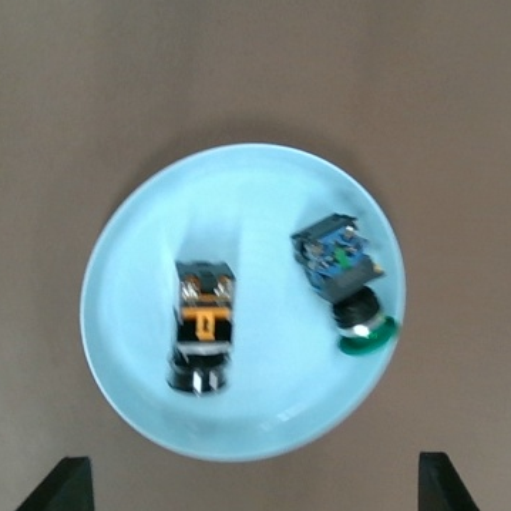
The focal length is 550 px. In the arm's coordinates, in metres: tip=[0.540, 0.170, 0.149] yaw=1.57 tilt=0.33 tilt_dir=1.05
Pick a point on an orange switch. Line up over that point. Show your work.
Orange switch: pixel (204, 325)
Going straight down, the gripper lands at: (202, 319)
Offset right in the image ≈ 0.001 m
Offset up in the image ≈ -0.003 m
Image right, in the arm's axes = (cos(yaw), sin(yaw)) = (cos(1.57), sin(1.57)) = (0.001, 1.000)
Image up, in the arm's axes = (-sin(yaw), cos(yaw)) = (-1.000, 0.001)
Move = offset right × image right + offset up × image up = 0.001 × (0.001, 1.000) + (-0.003) × (-1.000, 0.001) = (0.003, 0.001) m
New position = tip + move = (0.540, 0.170) + (0.003, 0.001) = (0.543, 0.171) m
Distance to move = √(0.003² + 0.001²) = 0.003 m
Already lined up (within 0.02 m)? 0.003 < 0.02, so yes
